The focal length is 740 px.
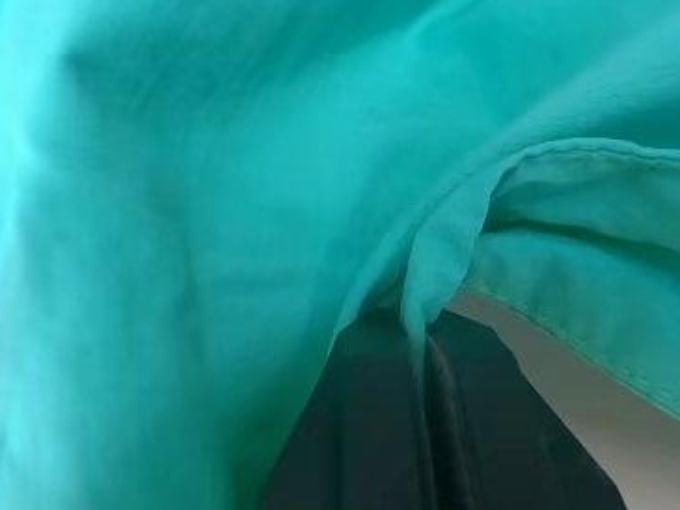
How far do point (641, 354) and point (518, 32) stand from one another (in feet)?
0.146

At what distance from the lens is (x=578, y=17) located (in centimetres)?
9.2

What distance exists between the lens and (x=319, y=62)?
9.5 cm

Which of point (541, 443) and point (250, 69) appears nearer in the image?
point (541, 443)

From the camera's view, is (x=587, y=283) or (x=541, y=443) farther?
(x=587, y=283)

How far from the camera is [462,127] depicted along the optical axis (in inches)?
3.72

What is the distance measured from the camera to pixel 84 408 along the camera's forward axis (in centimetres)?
7.1

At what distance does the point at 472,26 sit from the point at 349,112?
0.020 m

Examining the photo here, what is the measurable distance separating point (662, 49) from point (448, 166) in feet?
0.092

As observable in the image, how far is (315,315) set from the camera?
0.091 m

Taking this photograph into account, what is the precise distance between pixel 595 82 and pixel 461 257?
26 mm

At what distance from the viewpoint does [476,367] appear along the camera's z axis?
0.074 m

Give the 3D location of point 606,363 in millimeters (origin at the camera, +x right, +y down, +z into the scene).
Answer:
(35, 14, 96)

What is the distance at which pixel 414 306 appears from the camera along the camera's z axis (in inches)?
3.14

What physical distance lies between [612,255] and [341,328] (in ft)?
0.119

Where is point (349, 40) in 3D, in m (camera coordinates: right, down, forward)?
(0.001, -0.027, 0.095)

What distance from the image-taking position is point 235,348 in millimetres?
85

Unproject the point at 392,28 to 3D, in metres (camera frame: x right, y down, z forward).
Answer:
(0.007, -0.029, 0.096)

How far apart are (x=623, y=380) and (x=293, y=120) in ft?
0.181

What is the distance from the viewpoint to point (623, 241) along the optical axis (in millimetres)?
93
